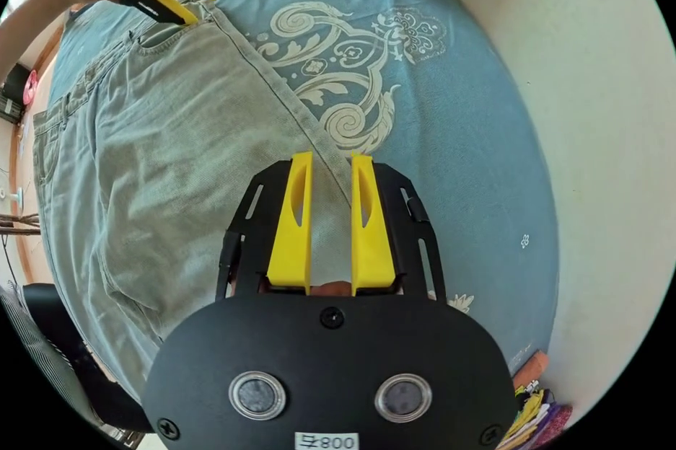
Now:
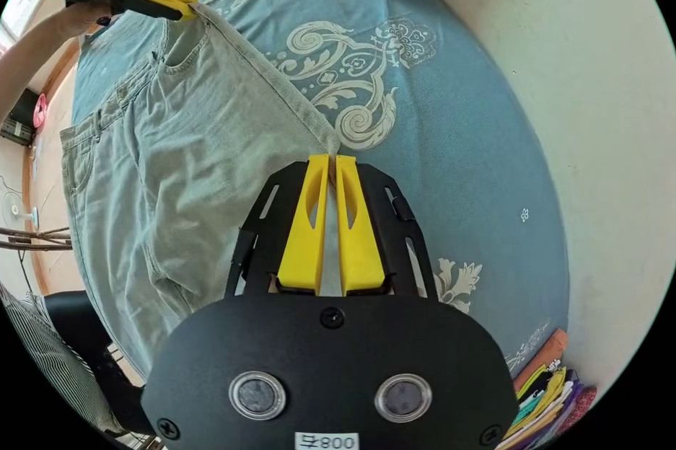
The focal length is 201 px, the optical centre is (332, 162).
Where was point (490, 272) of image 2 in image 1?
[482, 301]
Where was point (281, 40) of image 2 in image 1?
[264, 19]
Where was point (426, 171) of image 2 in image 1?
[425, 190]
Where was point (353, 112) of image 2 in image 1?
[343, 111]
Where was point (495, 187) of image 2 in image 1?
[498, 210]
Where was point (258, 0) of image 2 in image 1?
out of view
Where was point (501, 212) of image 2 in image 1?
[501, 238]
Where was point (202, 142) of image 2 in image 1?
[157, 137]
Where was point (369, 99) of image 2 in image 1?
[363, 97]
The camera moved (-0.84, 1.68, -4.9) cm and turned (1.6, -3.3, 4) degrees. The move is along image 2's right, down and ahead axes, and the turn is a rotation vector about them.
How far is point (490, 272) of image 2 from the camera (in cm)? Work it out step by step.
Same point in image 1: (482, 301)
Lens distortion: too large to triangulate
Depth ~ 22.4 cm
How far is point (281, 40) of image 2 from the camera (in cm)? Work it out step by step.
Same point in image 1: (264, 19)
Lens distortion: too large to triangulate
Depth ~ 27.3 cm
